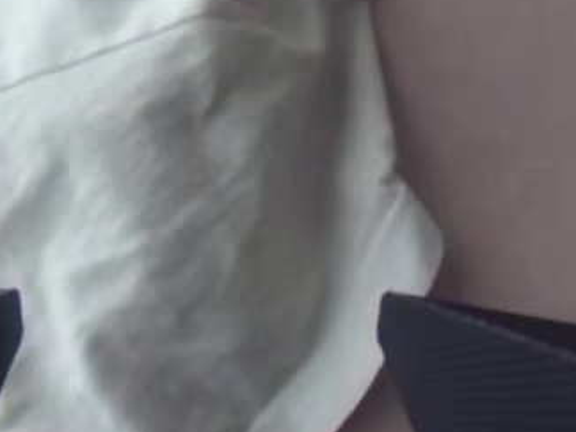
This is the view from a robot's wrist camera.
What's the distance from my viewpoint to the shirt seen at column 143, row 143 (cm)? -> approximately 14.0 cm
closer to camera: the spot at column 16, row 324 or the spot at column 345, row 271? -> the spot at column 16, row 324
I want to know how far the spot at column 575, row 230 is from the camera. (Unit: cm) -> approximately 16.8 cm
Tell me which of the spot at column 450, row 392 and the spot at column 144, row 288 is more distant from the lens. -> the spot at column 144, row 288
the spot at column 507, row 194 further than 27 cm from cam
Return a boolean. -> false
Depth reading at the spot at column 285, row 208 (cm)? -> approximately 16.0 cm
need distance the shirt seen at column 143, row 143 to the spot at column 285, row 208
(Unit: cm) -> approximately 4.2 cm
